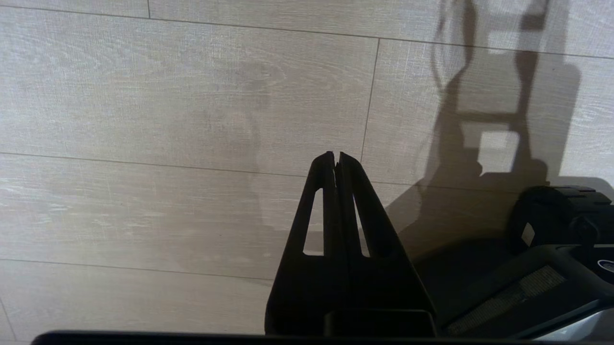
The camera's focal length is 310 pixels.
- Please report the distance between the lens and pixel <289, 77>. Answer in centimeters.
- 41 centimeters.
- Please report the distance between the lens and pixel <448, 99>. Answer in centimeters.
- 42 centimeters.
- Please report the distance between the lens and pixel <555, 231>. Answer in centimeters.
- 38 centimeters.
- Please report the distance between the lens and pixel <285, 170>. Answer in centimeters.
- 46 centimeters.
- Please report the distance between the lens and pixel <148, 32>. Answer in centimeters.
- 39 centimeters.
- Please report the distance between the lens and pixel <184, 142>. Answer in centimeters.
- 45 centimeters.
